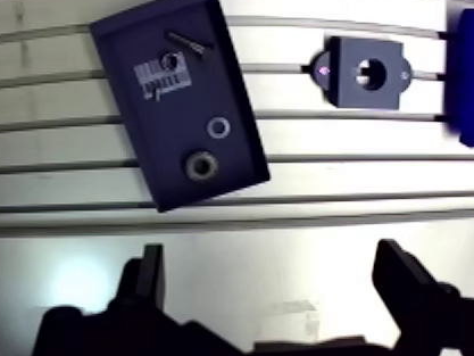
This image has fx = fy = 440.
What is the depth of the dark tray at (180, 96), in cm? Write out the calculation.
Real span ≈ 12.7 cm
Edge pixels: (123, 119), (243, 80)
Span in pixels = √((243 - 123)² + (119 - 80)²) = 126 px
Distance from the camera = focal length · real span / span in pixels = 440 · 12.7 / 126 = 44.3 cm
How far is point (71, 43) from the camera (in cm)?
41.9
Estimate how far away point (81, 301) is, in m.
0.53
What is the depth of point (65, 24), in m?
0.41
